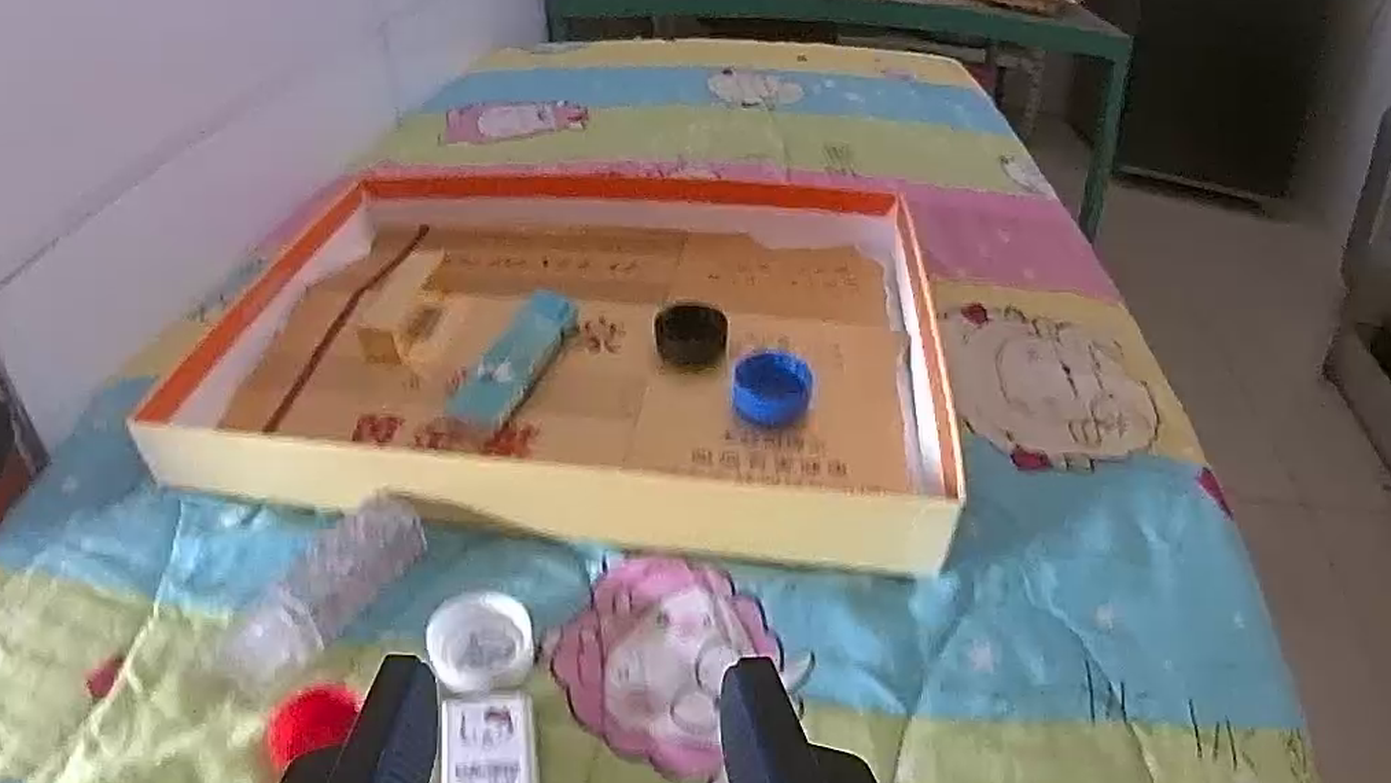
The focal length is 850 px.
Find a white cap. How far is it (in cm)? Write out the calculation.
Position in the image: (481, 635)
Edge pixels: (426, 650), (533, 634)
Size in the image = √((533 − 426)² + (650 − 634)²) = 108 px
True size ≈ 3.2 cm
Depth = focal length × true size ÷ size in the image = 850 × 3.2 ÷ 108 = 25.2 cm
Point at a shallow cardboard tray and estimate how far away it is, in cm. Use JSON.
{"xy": [547, 515], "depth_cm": 27.4}
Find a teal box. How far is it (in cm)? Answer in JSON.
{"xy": [515, 357], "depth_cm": 33.7}
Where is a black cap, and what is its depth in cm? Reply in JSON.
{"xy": [691, 333], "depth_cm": 34.1}
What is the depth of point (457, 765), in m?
0.209
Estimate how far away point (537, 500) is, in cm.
26.9
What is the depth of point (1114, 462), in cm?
29.0
